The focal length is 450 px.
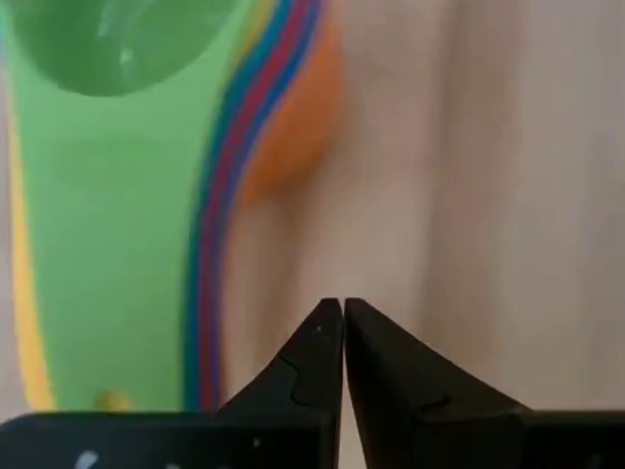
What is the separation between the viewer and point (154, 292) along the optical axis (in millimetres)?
84

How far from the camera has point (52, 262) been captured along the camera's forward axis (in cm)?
8.7

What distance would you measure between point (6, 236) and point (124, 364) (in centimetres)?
11.9

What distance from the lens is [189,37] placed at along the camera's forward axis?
9.3 centimetres

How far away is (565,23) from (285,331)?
0.13 metres

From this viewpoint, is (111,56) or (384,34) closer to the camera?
(111,56)

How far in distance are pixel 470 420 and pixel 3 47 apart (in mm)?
113

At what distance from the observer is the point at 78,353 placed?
87mm

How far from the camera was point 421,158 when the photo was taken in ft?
0.47

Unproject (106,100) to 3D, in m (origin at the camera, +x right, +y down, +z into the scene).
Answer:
(-0.041, -0.027, 0.088)

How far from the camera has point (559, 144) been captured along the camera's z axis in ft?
0.44

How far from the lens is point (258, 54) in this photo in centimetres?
9.1

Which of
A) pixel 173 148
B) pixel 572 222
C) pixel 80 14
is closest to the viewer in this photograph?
pixel 173 148

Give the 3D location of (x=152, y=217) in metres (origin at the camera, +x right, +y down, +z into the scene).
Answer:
(-0.031, -0.003, 0.084)

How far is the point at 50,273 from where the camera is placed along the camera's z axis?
0.09m

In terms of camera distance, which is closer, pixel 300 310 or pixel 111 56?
pixel 111 56

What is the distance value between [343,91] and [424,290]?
0.07 meters

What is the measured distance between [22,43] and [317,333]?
8.7cm

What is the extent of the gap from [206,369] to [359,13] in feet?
0.42

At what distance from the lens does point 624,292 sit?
0.12m

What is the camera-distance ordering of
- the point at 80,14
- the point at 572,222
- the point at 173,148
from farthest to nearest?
the point at 572,222 → the point at 80,14 → the point at 173,148

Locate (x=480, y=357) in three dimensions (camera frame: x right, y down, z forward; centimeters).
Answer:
(4.9, 3.6, 13.0)

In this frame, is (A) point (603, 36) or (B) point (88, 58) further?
(A) point (603, 36)
